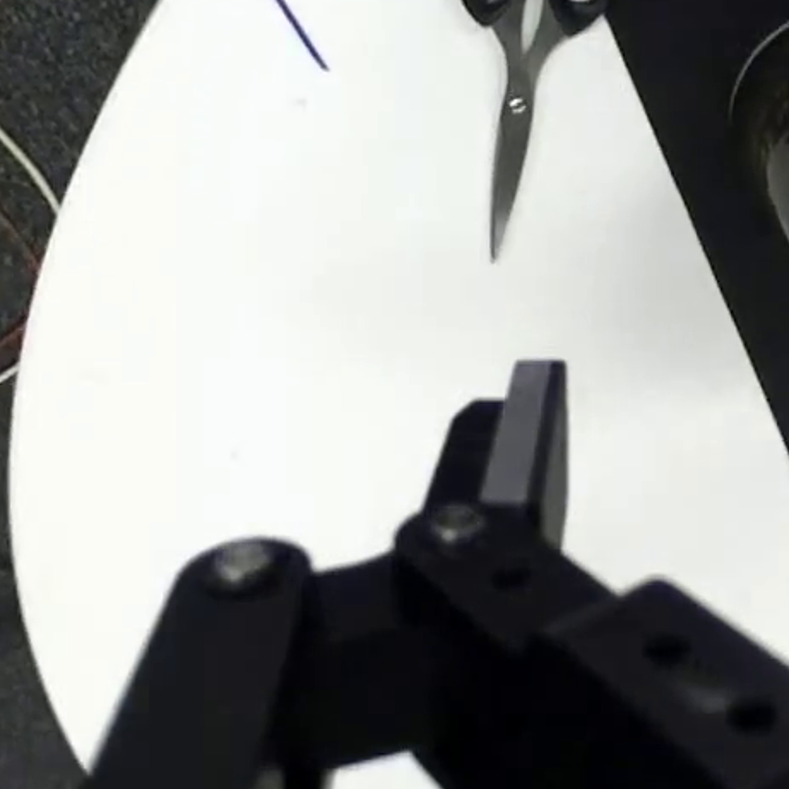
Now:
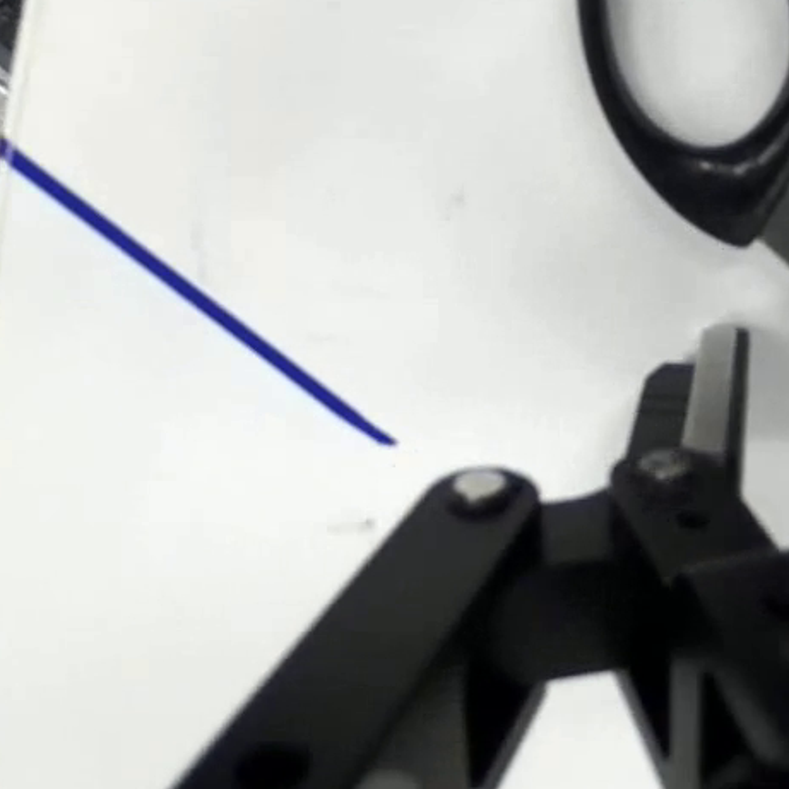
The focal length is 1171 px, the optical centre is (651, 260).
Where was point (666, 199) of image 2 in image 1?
[463, 3]
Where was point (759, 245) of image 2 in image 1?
[489, 28]
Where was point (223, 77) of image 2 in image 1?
out of view
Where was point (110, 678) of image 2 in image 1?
[158, 148]
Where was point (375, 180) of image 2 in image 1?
out of view
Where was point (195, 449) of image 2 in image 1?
[244, 53]
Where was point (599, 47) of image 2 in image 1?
out of view
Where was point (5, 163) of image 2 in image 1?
out of view
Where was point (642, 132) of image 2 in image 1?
out of view
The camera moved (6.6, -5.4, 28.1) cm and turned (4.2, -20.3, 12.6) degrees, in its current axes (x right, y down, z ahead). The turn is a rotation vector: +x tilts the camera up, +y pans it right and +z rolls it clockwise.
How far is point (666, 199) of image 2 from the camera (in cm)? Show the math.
Same point in image 1: (463, 3)
Lens distortion: small
Without the rotation = (463, 3) rotated by (-4.2, 20.3, -12.6) degrees = (837, 93)
Shift in x = 837 − 666 = 171 px
Pixels from centre = 837 − 651 = 186 px
Depth = (focal length × move right − pixels from centre × move ahead) / shift = (1171 × 6.6 − 186 × 28.1) / 171 = (7728.6 − 5226.6) / 171 = 2502 / 171 = 14.6 cm
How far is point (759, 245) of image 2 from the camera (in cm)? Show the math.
Same point in image 1: (489, 28)
Lens distortion: small
Without the rotation = (489, 28) rotated by (-4.2, 20.3, -12.6) degrees = (867, 110)
Shift in y = 110 − 245 = -135 px
Pixels from centre = 110 − 260 = -150 px
Depth = (focal length × move down − pixels from centre × move ahead) / shift = (1171 × (-5.4) − (-150) × 28.1) / (-135) = (-6323.4 − (-4215)) / (-135) = -2108.4 / (-135) = 15.6 cm
